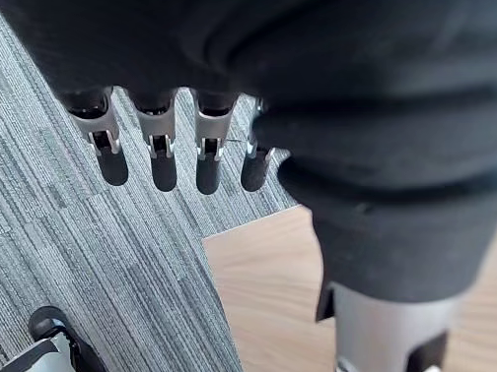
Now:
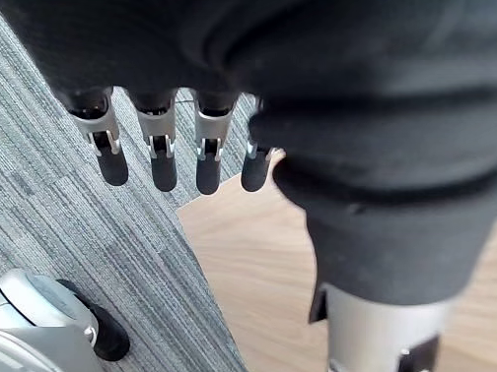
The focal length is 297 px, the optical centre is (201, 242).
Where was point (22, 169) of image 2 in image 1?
[58, 182]
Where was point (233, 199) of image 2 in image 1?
[277, 232]
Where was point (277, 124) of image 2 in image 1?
on the gripper
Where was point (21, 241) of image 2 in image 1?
[45, 252]
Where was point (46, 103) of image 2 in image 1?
hidden
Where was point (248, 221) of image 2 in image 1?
[291, 256]
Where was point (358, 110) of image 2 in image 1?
on the gripper
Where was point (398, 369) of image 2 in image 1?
on the gripper
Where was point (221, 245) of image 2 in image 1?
[251, 278]
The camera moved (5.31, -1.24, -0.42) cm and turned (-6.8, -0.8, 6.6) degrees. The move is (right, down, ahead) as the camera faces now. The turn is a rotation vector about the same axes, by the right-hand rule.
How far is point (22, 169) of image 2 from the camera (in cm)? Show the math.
In image 1: (58, 182)
Lens distortion: small
Corrected for the turn = (58, 182) rotated by (6.8, 0.8, -6.6) degrees = (51, 162)
Shift in x = 51 - 22 = 29 px
Pixels from centre = 51 - 201 = -150 px
Depth = (focal length * move right - pixels from centre * move ahead) / shift = (297 * 5.31 - (-150) * (-0.42)) / 29 = (1577.07 - 63) / 29 = 1514.07 / 29 = 52.2 cm
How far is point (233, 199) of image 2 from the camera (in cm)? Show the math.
In image 1: (277, 232)
Lens distortion: small
Corrected for the turn = (277, 232) rotated by (6.8, 0.8, -6.6) degrees = (279, 187)
Shift in x = 279 - 233 = 46 px
Pixels from centre = 279 - 201 = 78 px
Depth = (focal length * move right - pixels from centre * move ahead) / shift = (297 * 5.31 - 78 * (-0.42)) / 46 = (1577.07 - (-32.76)) / 46 = 1609.83 / 46 = 35.0 cm
